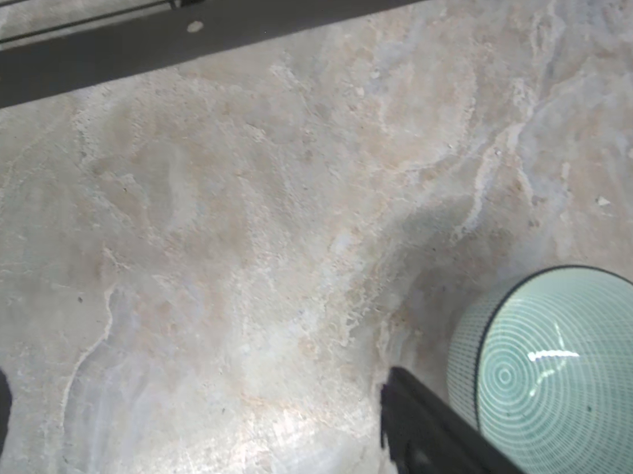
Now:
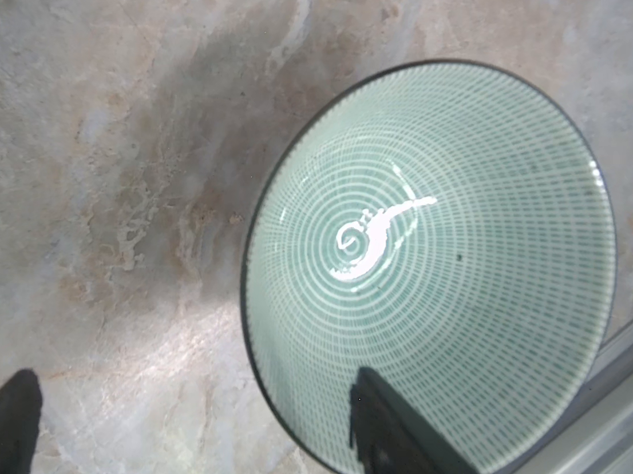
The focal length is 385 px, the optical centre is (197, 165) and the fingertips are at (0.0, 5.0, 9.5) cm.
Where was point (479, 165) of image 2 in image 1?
[609, 342]
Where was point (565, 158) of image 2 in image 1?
out of view
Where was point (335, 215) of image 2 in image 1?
[495, 350]
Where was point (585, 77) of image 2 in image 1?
out of view
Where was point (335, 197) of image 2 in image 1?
[497, 337]
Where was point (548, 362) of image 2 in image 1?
out of view
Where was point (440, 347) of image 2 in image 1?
out of view
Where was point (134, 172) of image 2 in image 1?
[359, 280]
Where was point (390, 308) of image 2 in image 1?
[532, 433]
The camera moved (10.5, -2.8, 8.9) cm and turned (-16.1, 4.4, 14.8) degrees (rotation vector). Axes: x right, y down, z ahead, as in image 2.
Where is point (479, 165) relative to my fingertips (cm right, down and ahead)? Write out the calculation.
Same point in image 1: (609, 342)
Lens distortion: small
Corrected for the turn = (609, 342) rotated by (16.1, -4.4, -14.8) degrees = (548, 125)
Parallax in x = 548 − 479 = 69 px
Pixels from centre = 548 − 197 = 351 px
Depth = (focal length × move right − pixels from centre × move ahead) / parallax = (385 × 10.5 − 351 × 8.9) / 69 = (4042.5 − 3123.9) / 69 = 918.6 / 69 = 13.3 cm
Right of the camera = (x − centre x) × depth / focal length = (479 − 197) × 13.3 / 385 = 9.7 cm
Down from the camera = (y − centre y) × depth / focal length = (165 − 165) × 13.3 / 385 = 0.0 cm
From the fingertips = (right, down, depth) − fingertips = (9.7, 0.0, 13.3) − (0.0, 5.0, 9.5) = (9.7, -5.0, 3.8) cm
Between the fingers? no
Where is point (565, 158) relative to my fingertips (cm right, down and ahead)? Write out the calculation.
Same point in image 1: out of view, so can't triangulate
Depth by eye ≈ 11.3 cm
Right of the camera = (x − centre x) × depth / focal length = (565 − 197) × 11.3 / 385 = 10.8 cm
Down from the camera = (y − centre y) × depth / focal length = (158 − 165) × 11.3 / 385 = -0.2 cm
From the fingertips = (right, down, depth) − fingertips = (10.8, -0.2, 11.3) − (0.0, 5.0, 9.5) = (10.8, -5.2, 1.8) cm
Between the fingers? no
